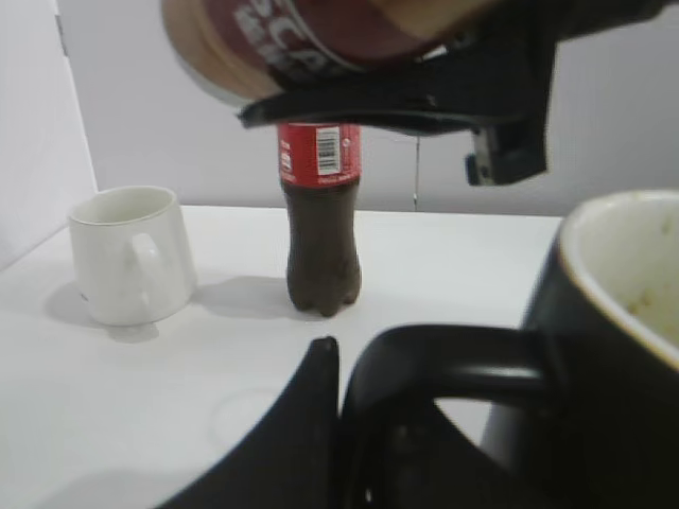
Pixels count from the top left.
> From the camera, how far is pixel column 296, row 292?
A) 0.714 m
B) 1.229 m
C) 0.240 m
D) 0.414 m
D
> how far away is the cola bottle at pixel column 318, row 228 from the camera in this shot
A) 0.670 m
B) 0.387 m
B
> Taking depth into account, what's the distance between the cola bottle at pixel column 318, row 228 and the cup at pixel column 626, row 350?
A) 0.690 m
B) 0.330 m
B
